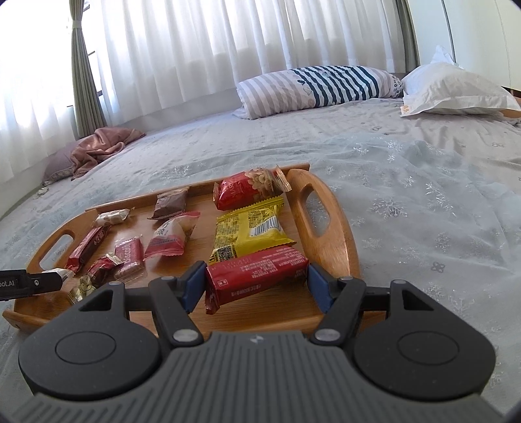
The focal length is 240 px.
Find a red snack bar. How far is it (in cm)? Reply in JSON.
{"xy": [237, 278], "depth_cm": 12.8}
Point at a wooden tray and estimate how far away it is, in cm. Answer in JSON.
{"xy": [285, 307], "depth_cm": 15.2}
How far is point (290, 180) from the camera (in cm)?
30.0
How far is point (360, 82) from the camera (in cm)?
106.7
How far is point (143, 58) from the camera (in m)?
1.28
